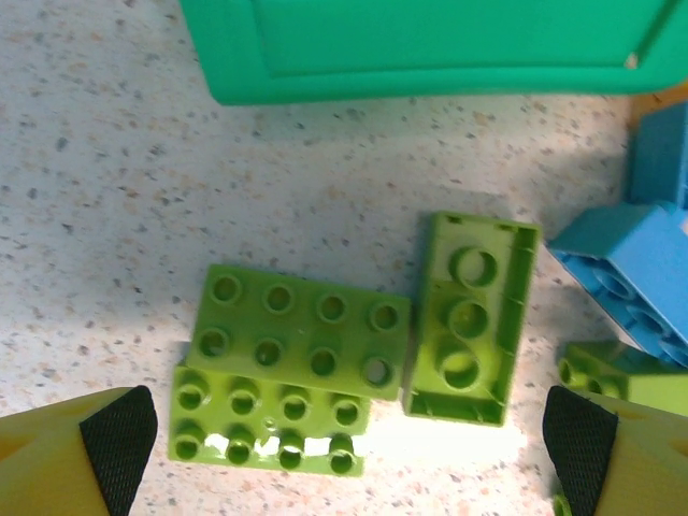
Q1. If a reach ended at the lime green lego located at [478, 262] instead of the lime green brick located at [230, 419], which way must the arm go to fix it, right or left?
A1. left

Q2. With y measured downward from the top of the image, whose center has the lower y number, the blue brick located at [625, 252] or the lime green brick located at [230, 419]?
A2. the blue brick

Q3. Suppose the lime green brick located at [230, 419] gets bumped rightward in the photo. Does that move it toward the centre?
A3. yes

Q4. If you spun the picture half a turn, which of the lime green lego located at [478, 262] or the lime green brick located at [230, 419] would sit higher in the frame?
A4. the lime green brick

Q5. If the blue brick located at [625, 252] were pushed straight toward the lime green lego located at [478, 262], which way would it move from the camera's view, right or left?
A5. left

